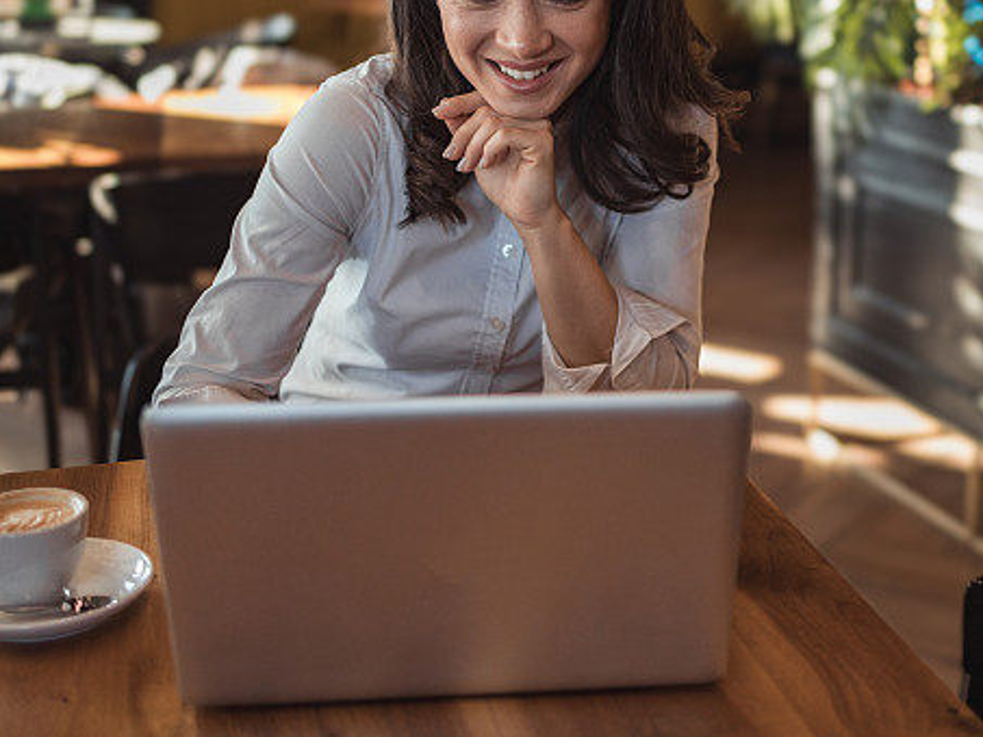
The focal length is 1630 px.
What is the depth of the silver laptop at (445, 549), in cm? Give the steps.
Endpoints: (159, 556), (740, 541)
True size ~ 34.0 cm
Size in pixels = sqrt((740 - 159)**2 + (556 - 541)**2) = 581 px
Depth = focal length * true size / size in pixels = 1630 * 34.0 / 581 = 95.4 cm
